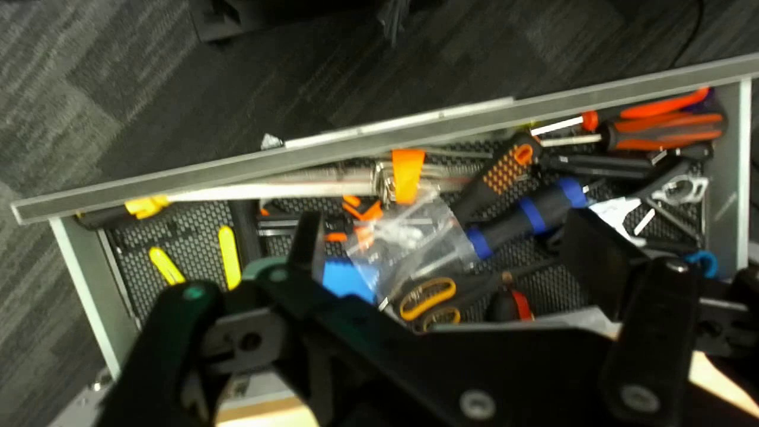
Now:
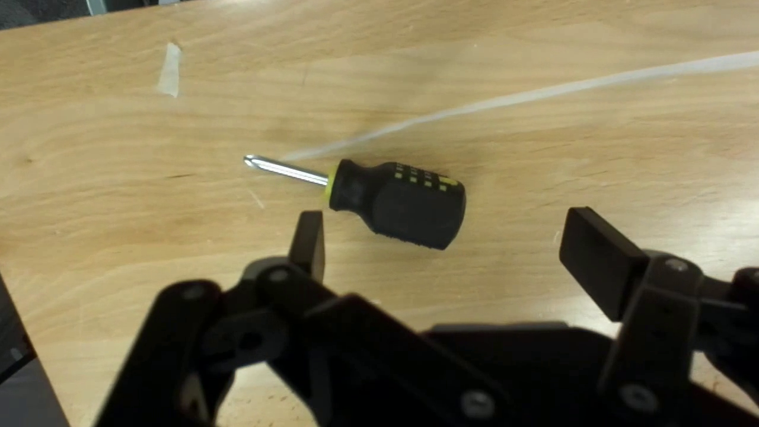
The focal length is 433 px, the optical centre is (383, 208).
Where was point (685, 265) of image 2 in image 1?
on the gripper
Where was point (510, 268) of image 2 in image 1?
out of view
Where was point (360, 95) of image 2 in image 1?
out of view
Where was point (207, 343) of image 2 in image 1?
on the gripper
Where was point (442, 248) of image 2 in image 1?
out of view
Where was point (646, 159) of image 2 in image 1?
out of view
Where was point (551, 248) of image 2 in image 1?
out of view
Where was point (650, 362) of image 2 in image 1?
on the gripper
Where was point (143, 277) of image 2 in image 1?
out of view
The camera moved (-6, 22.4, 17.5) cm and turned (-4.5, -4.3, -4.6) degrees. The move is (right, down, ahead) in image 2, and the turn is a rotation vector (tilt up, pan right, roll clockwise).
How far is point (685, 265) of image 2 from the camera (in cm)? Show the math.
In image 1: it moves with the camera, so can't triangulate
Estimated depth ~ 11.5 cm
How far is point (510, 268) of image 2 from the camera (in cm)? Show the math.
In image 1: out of view, so can't triangulate
Estimated depth ~ 21.9 cm
